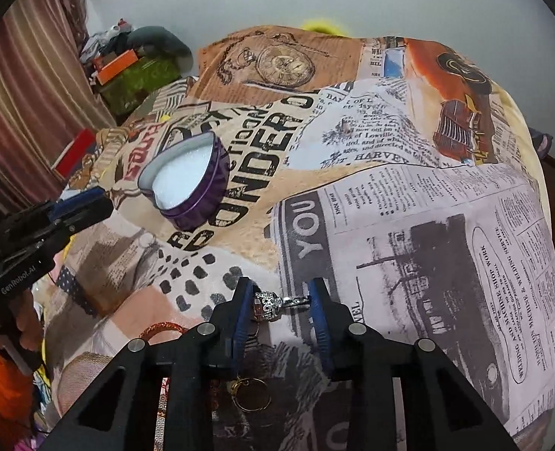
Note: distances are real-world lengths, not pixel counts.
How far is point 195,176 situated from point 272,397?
0.194 m

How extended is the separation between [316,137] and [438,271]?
17.2 centimetres

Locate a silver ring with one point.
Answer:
(266, 303)

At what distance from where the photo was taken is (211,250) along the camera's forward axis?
5.81 inches

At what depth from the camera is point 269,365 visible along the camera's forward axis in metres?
0.102

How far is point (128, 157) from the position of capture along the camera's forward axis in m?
0.283

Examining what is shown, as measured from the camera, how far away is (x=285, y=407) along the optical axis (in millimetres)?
87

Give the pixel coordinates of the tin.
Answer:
[206,201]

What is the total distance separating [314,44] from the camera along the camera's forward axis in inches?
18.14

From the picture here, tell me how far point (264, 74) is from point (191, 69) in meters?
1.395

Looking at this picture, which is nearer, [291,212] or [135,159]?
[291,212]

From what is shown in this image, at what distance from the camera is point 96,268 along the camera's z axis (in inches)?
7.58

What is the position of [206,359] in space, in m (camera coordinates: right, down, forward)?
(-0.023, 0.043, 0.064)

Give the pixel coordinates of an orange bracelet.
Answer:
(161,327)

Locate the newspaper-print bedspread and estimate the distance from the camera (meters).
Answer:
[417,205], 0.143 meters

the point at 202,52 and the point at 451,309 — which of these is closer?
the point at 451,309

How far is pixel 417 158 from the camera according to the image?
0.171 meters

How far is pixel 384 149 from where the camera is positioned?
17.5 centimetres

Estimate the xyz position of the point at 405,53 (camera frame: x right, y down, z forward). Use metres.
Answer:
(0.327, -0.439, 0.403)

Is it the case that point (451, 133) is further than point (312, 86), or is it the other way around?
point (312, 86)

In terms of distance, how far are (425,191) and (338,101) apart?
18.3 cm
